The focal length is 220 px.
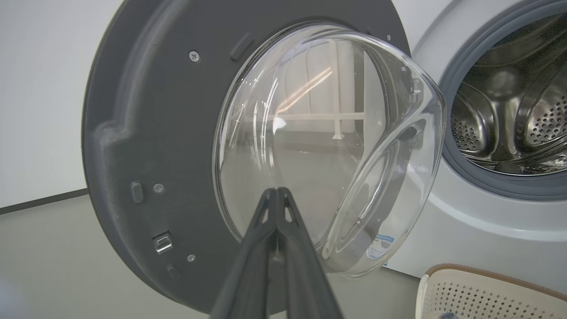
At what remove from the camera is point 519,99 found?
0.536 meters

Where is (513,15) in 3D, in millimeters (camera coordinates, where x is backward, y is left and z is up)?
(-284, -328, 202)

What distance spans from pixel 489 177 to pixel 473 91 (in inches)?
12.79

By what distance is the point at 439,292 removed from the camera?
18.17 inches

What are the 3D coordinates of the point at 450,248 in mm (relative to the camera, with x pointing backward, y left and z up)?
(-470, -369, -205)

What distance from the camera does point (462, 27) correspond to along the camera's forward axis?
32.0 centimetres

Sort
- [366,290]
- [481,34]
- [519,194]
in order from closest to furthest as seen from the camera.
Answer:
[481,34], [519,194], [366,290]

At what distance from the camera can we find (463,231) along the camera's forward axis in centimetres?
43.9

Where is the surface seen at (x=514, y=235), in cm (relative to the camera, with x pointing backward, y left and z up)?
(-39.4, -44.3, -15.3)

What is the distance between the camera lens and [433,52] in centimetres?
35.1

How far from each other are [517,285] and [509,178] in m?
0.218

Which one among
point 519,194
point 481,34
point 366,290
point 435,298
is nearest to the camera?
point 481,34

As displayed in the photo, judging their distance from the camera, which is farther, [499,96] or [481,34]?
[499,96]

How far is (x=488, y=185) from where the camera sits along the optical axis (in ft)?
1.295

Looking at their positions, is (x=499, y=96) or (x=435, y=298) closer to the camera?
(x=435, y=298)

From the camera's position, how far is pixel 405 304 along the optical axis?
0.510m

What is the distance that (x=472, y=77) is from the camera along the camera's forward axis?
1.865 ft

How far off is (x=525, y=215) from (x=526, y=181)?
0.065 meters

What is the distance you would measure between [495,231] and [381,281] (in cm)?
29.1

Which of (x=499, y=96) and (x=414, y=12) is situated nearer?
(x=414, y=12)

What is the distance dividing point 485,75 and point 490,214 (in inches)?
15.08

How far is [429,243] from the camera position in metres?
0.492

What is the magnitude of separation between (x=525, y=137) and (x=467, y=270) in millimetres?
414
